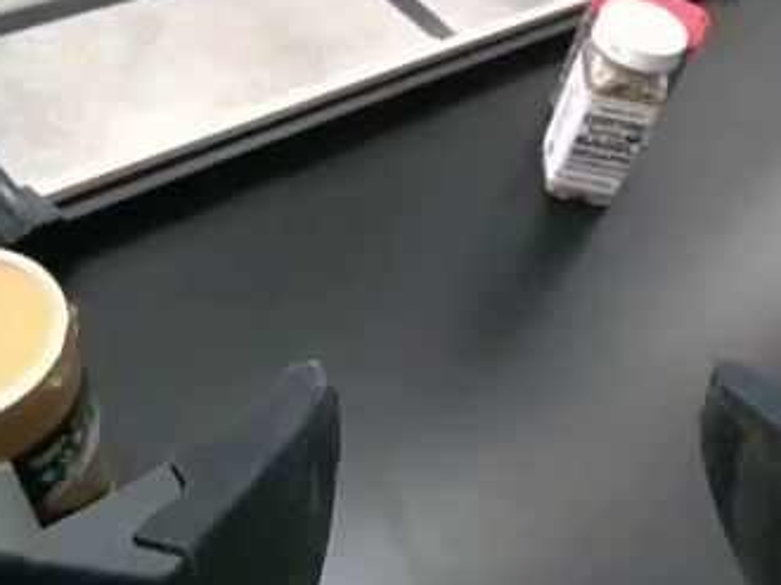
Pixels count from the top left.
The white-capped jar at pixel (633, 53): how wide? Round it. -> 0.05 m.
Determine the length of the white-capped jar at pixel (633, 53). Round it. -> 0.11 m.
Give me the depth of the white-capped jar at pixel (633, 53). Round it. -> 0.37 m.
